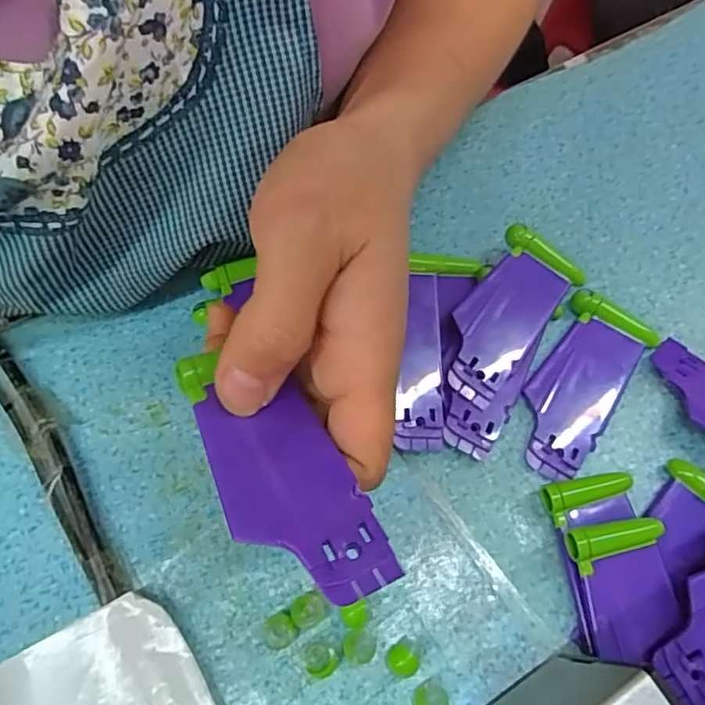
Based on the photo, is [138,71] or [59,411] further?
[59,411]

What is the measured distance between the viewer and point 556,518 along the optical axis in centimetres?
24.3

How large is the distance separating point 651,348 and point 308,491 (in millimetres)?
193

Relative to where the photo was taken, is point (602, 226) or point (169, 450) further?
point (602, 226)

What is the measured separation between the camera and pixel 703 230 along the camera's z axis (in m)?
0.314

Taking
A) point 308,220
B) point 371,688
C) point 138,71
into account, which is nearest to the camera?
point 308,220

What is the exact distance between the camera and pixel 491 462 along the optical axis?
261 millimetres

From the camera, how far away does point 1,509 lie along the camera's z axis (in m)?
0.250

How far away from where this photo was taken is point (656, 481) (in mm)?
258

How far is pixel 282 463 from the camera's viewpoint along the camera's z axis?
0.172 meters

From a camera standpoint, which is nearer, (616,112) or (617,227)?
(617,227)

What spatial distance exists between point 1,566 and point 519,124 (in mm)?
336

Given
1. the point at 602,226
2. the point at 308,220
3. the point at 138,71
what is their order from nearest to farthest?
the point at 308,220
the point at 138,71
the point at 602,226

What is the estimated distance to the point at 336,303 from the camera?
17.4 cm

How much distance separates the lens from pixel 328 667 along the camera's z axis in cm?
21.9

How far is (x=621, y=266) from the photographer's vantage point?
305 mm

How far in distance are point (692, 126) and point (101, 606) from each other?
1.261 feet

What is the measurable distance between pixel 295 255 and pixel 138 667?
0.164m

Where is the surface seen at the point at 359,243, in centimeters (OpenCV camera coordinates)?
(0.2, -3.1, 17.0)

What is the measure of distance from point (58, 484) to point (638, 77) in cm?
38.4

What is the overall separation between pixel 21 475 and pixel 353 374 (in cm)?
16.8

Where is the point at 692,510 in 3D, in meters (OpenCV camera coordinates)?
(0.140, 0.065, 0.248)

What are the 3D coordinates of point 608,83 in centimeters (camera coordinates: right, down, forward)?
(15.3, -16.1, 36.0)
